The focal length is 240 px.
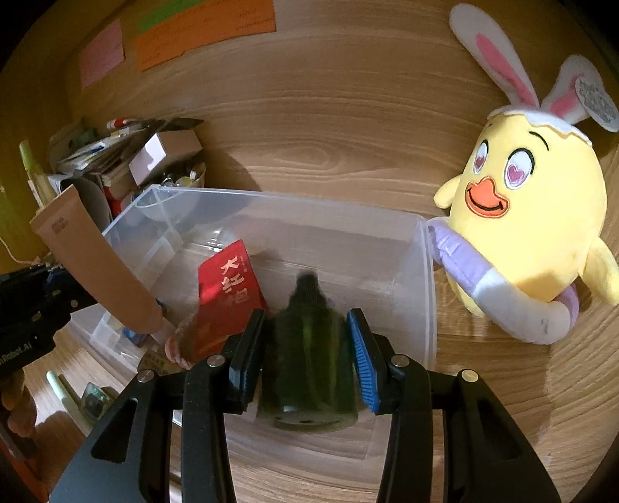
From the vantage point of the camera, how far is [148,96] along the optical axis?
226mm

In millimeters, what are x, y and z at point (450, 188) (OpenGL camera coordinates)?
(156, 74, -216)

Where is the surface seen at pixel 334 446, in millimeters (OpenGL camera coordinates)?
(19, -123, -119)

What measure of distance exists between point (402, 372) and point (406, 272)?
0.403ft

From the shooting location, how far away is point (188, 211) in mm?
215

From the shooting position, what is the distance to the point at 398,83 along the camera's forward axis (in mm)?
172

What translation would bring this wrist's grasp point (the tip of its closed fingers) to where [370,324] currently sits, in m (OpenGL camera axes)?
(0.051, -0.018, -0.052)

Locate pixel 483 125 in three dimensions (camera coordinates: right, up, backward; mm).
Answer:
(184, 135, -167)

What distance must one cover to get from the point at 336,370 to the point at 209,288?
132mm

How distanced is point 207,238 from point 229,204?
0.218 feet

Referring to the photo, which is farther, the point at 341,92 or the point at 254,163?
the point at 254,163

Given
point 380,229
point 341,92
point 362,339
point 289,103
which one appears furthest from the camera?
point 289,103

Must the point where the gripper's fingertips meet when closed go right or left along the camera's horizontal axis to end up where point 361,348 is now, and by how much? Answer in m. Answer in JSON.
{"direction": "right", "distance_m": 0.021}

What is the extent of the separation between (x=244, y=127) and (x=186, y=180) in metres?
0.093

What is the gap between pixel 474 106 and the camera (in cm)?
15.7

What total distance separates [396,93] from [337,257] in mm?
173

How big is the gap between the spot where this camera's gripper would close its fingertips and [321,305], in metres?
0.030

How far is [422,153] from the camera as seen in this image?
0.217 m

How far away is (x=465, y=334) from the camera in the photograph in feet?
0.539

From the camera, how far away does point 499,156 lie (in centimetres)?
11.3

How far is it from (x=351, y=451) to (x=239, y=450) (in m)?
0.075

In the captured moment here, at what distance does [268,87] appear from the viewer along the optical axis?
0.208 meters

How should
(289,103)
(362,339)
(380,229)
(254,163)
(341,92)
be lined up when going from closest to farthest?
(362,339)
(380,229)
(341,92)
(289,103)
(254,163)

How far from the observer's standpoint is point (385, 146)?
0.226 metres

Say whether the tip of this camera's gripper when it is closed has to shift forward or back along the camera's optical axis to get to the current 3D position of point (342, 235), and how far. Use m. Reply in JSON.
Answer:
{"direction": "forward", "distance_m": 0.057}

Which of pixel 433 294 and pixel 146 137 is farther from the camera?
pixel 146 137

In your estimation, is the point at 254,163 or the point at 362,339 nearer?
the point at 362,339
